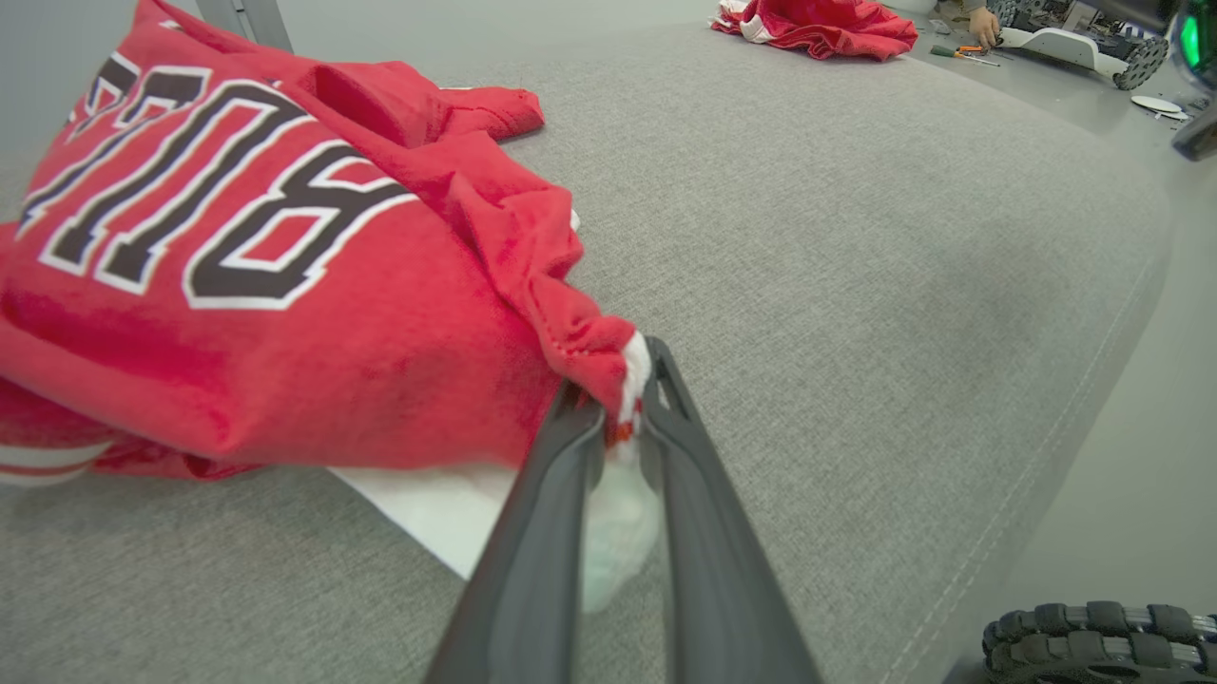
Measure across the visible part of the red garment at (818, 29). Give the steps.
Physical span ≈ 19.5 cm
Edges: (713, 27), (915, 31)
Apparent span = √((915 - 713)² + (31 - 27)²) = 202 px
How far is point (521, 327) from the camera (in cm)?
10.5
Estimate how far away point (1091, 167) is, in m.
0.326
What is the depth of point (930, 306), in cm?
20.6
